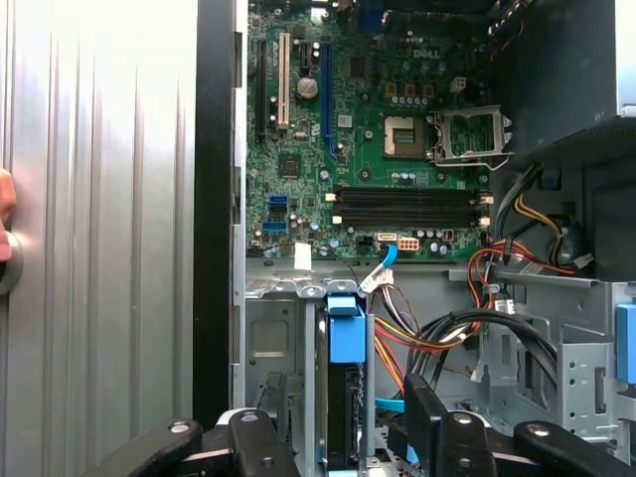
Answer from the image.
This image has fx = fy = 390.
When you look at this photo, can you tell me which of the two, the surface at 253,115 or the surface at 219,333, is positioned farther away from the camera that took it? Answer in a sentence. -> Seen from the camera, of the surface at 253,115 and the surface at 219,333 the further one is the surface at 253,115.
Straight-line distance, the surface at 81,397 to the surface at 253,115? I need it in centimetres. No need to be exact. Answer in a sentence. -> Measured point to point, the surface at 81,397 and the surface at 253,115 are 31 cm apart.
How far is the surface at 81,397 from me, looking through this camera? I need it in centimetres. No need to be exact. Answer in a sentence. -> Looking through the camera, the surface at 81,397 is about 37 cm away.
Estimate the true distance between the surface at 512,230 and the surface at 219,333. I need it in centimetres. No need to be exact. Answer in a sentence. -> The segment joining the surface at 512,230 and the surface at 219,333 has a length of 32 cm.
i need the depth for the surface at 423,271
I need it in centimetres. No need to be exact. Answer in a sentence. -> Measured from the camera, the surface at 423,271 is 39 cm away.
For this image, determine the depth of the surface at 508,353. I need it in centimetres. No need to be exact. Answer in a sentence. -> The distance between the lens and the surface at 508,353 is 34 cm.
